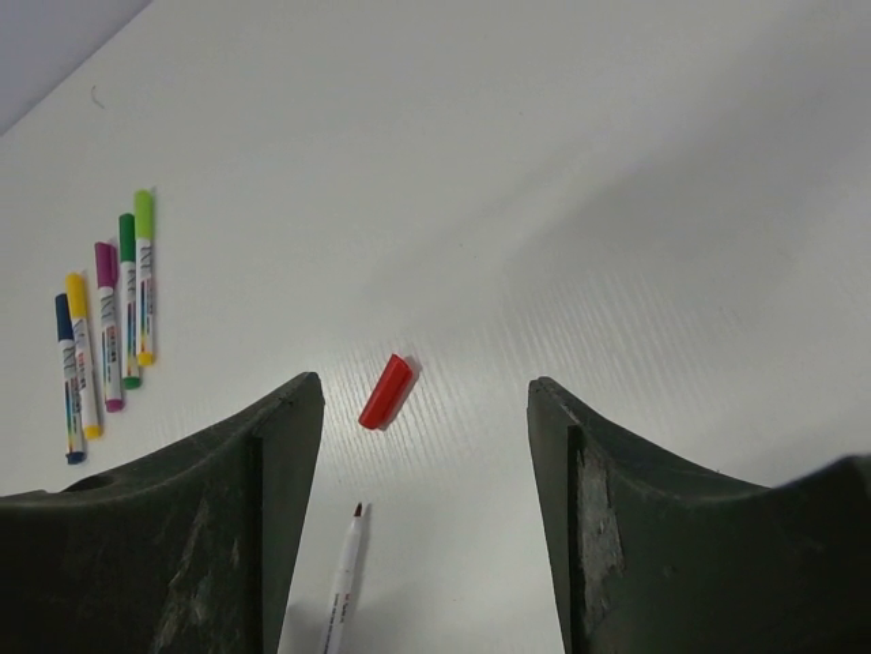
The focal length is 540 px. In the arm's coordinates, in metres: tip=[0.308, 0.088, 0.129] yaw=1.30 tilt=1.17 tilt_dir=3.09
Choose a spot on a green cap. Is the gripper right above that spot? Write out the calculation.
Green cap: at (143, 203)
Going straight down, the gripper lands at: (554, 412)
Gap right in the image ≈ -0.315 m
Gap up in the image ≈ 0.169 m
Image right, in the arm's axes = (cos(yaw), sin(yaw)) = (cos(1.30), sin(1.30)) = (0.267, 0.964)
Image up, in the arm's axes = (-sin(yaw), cos(yaw)) = (-0.964, 0.267)
Move = gap right × image right + gap up × image up = -0.315 × (0.267, 0.964) + 0.169 × (-0.964, 0.267) = (-0.247, -0.259) m
Target = tip + move = (0.308, 0.088) + (-0.247, -0.259) = (0.061, -0.171) m
Length of the move = √((-0.247)² + (-0.259)²) = 0.358 m
Lined up (within 0.02 m)? 0.358 ≥ 0.02, so no
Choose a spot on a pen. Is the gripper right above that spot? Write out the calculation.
Pen: at (61, 307)
Going straight down, the gripper lands at: (554, 412)
Gap right in the image ≈ -0.398 m
Gap up in the image ≈ 0.094 m
Image right, in the arm's axes = (cos(yaw), sin(yaw)) = (cos(1.30), sin(1.30)) = (0.267, 0.964)
Image up, in the arm's axes = (-sin(yaw), cos(yaw)) = (-0.964, 0.267)
Move = gap right × image right + gap up × image up = -0.398 × (0.267, 0.964) + 0.094 × (-0.964, 0.267) = (-0.197, -0.359) m
Target = tip + move = (0.308, 0.088) + (-0.197, -0.359) = (0.111, -0.271) m
Length of the move = √((-0.197)² + (-0.359)²) = 0.409 m
Lined up (within 0.02 m)? 0.409 ≥ 0.02, so no
